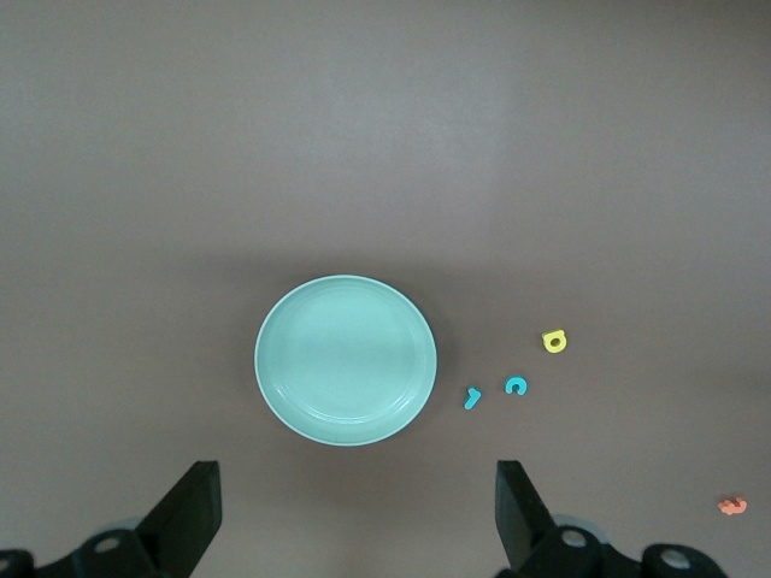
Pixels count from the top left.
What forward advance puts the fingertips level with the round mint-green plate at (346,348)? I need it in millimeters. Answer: 363 millimeters
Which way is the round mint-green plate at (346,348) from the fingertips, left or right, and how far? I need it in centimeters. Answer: Left by 3.9 centimeters
